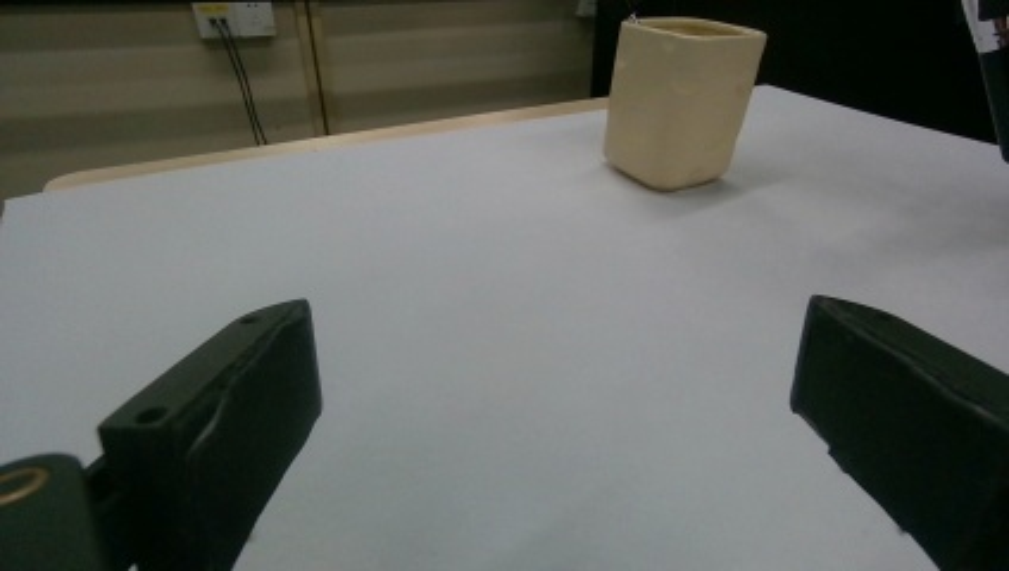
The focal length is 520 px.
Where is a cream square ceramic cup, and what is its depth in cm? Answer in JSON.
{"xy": [688, 60], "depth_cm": 33.3}
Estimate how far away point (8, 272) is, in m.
0.28
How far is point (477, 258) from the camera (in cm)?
30.5
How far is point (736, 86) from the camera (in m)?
0.36
